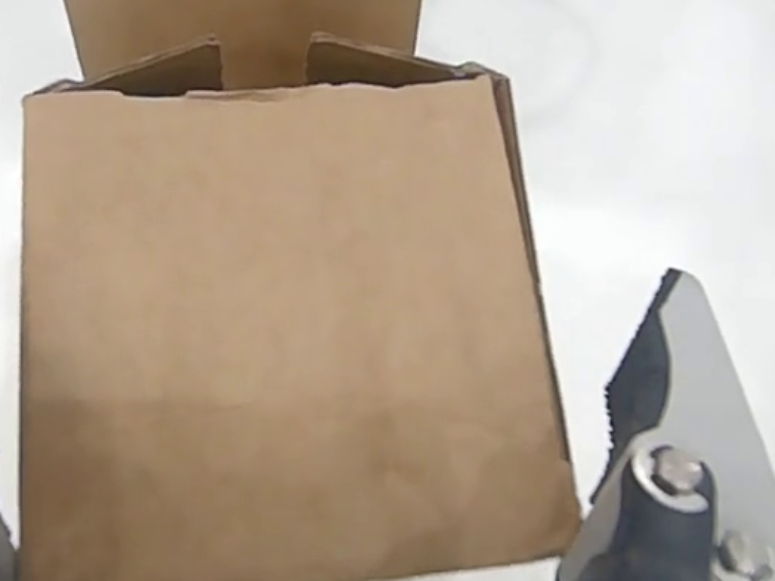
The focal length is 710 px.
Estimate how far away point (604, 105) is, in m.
0.24
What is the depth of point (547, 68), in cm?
24.4
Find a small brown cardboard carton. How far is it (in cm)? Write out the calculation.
Position in the image: (283, 348)
Edges: (23, 256), (525, 201)
Span in pixels = √((525 − 23)² + (256 − 201)²) = 505 px
Real span ≈ 8.5 cm
Depth = focal length × real span / span in pixels = 710 × 8.5 / 505 = 12.0 cm
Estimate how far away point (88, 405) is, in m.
0.10
